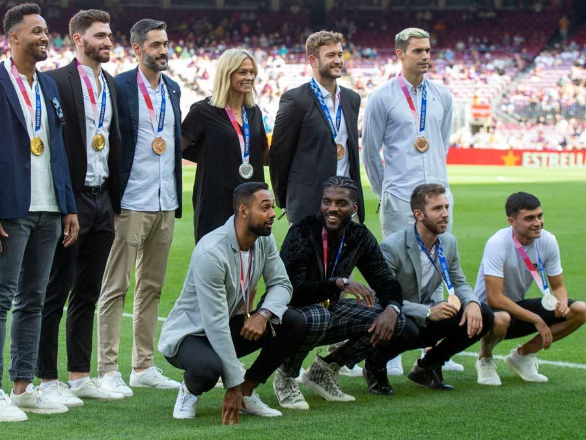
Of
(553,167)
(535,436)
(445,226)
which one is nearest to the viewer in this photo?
(535,436)

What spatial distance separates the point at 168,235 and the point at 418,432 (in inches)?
91.2

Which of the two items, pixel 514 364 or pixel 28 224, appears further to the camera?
pixel 514 364

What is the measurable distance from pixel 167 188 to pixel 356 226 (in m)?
1.27

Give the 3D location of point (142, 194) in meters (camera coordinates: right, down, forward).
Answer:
(-0.94, -0.16, 6.70)

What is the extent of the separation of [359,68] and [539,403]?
4965 centimetres

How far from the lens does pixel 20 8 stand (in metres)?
5.64

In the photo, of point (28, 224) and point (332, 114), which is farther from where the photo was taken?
point (332, 114)

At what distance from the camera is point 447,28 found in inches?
2340

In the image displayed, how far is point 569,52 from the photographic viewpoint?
54.8m

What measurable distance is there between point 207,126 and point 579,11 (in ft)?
185

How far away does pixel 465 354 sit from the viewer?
7972 mm

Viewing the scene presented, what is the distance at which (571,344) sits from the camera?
8.19 metres

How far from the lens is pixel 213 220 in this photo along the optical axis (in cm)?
679

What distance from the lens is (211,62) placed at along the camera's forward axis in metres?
53.6

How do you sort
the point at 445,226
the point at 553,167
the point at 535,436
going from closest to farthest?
the point at 535,436
the point at 445,226
the point at 553,167

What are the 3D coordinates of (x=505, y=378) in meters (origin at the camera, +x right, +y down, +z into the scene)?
(1.40, 1.04, 7.06)

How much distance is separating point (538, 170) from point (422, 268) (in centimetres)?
3340

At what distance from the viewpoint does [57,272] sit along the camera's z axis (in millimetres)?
6223

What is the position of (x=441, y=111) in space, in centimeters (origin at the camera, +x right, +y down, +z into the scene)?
(107, -78, 770)

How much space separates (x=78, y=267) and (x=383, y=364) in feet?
6.37

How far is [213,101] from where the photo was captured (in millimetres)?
6823

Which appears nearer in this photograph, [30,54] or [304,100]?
[30,54]
